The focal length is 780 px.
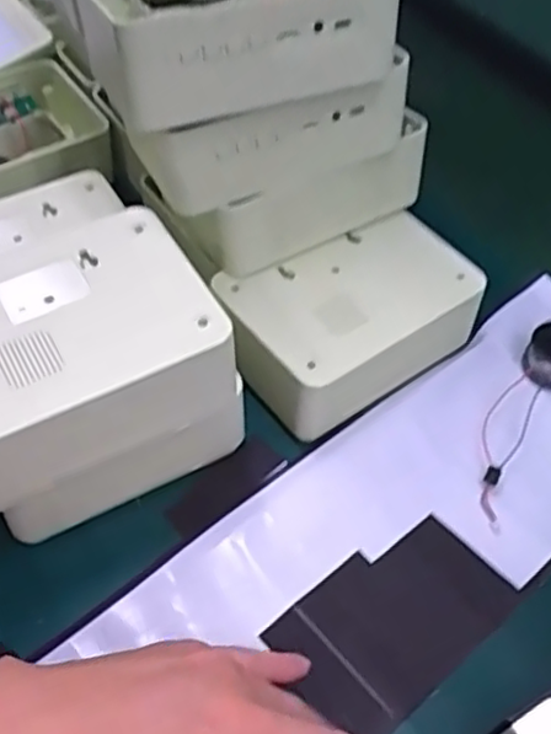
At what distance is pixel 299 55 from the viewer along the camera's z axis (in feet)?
1.252

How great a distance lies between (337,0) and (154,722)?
0.321 m

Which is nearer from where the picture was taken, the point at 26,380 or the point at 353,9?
the point at 26,380

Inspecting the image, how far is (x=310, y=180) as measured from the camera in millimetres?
445

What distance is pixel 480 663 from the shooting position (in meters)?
0.388

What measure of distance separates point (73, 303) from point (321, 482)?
0.170 m

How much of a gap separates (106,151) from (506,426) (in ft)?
1.113

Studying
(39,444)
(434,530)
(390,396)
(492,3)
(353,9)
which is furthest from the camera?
(492,3)

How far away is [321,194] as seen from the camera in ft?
1.504

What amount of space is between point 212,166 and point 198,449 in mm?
147

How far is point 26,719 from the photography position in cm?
24.8

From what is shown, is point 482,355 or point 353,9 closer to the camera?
point 353,9

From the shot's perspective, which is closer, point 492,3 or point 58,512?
point 58,512

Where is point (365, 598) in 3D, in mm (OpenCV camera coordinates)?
(47, 121, 403)

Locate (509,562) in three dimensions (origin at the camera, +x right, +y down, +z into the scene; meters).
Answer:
(0.125, 0.105, 0.418)

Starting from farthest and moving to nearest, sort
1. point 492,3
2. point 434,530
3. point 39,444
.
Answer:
point 492,3 > point 434,530 > point 39,444

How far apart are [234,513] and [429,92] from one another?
40.6cm

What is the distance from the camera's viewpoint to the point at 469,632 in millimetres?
396

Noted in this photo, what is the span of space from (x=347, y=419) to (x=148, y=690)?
231 millimetres

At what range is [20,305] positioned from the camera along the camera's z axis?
36.5 cm

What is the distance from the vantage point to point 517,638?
0.395 metres

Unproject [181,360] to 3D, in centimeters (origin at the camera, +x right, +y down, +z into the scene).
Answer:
(-4.2, -0.3, 35.0)

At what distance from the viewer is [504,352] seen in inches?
19.59
